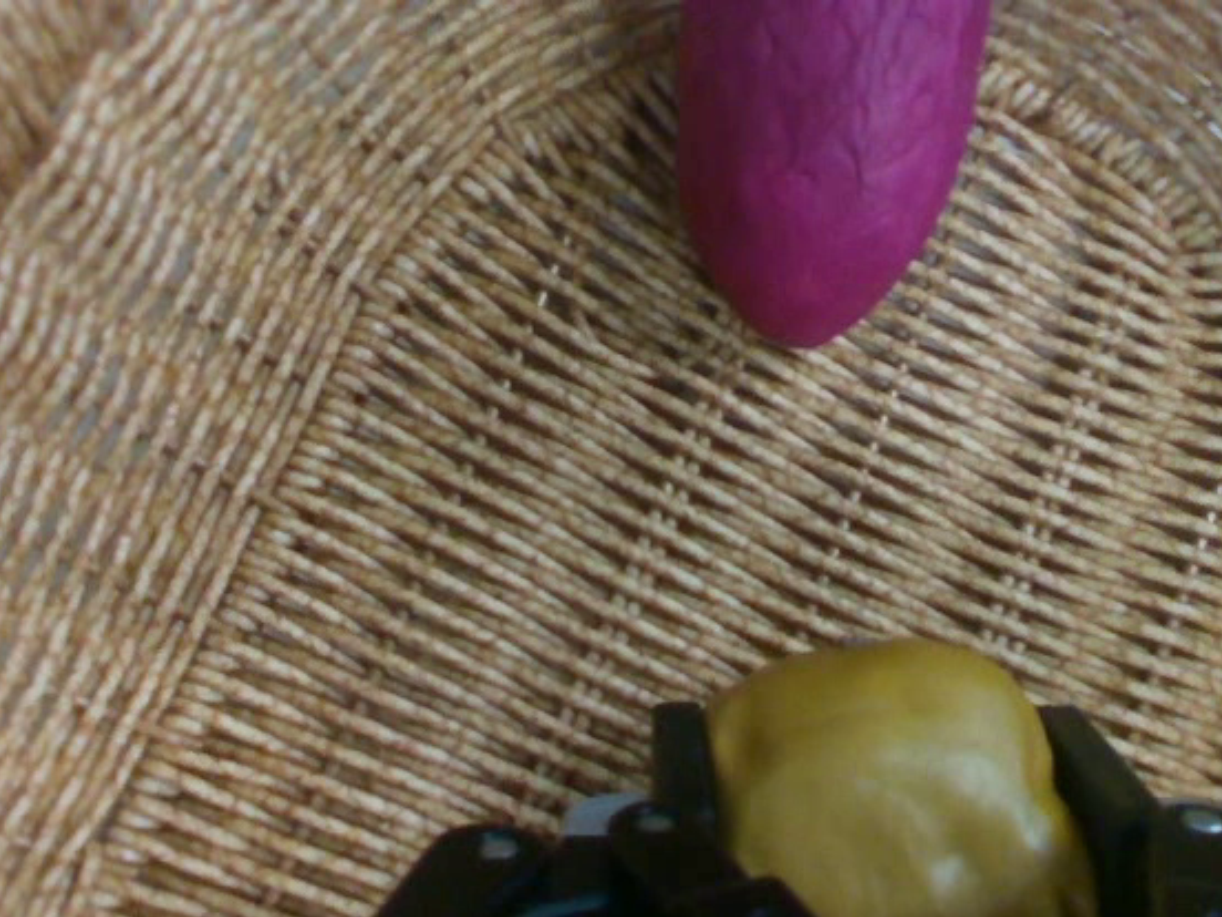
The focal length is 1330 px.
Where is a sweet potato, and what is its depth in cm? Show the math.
Position in the image: (826, 145)
Edges: (678, 174), (955, 174)
Size in the image = 955 − 678 = 277 px
Physical size ≈ 4.2 cm
Distance = focal length × physical size ÷ size in the image = 1330 × 4.2 ÷ 277 = 20.2 cm
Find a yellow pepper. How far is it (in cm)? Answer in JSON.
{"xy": [904, 802], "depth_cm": 14.6}
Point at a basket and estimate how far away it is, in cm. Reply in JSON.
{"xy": [271, 554], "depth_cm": 21.7}
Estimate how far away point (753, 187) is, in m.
0.20
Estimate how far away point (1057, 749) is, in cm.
16.2
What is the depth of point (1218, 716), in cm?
22.8
